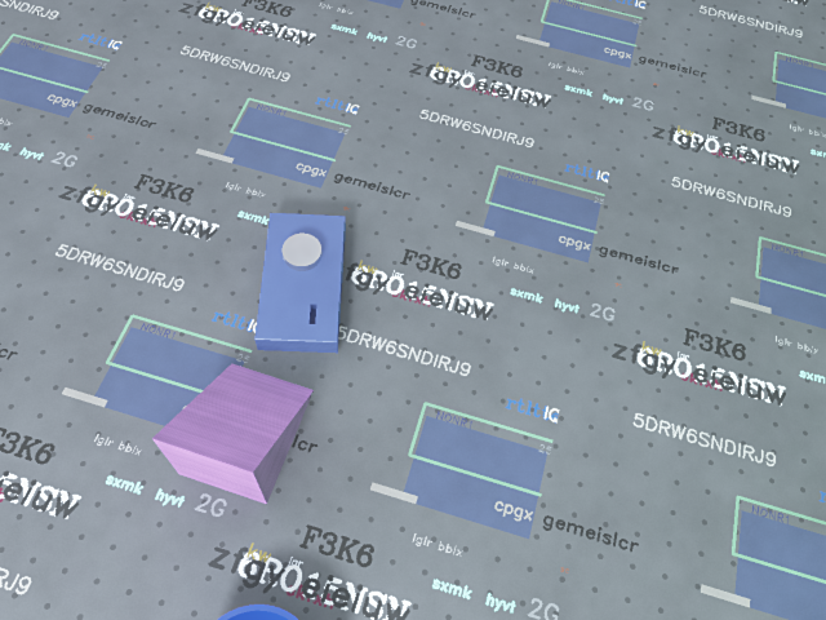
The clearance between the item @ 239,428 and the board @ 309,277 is 1.4 cm.
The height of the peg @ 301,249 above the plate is 0.6 cm.
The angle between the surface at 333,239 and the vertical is 90 degrees.
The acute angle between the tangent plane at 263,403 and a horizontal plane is 41 degrees.
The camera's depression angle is 62 degrees.
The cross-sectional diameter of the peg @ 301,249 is 2.6 cm.
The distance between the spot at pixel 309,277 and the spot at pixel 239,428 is 12.3 cm.
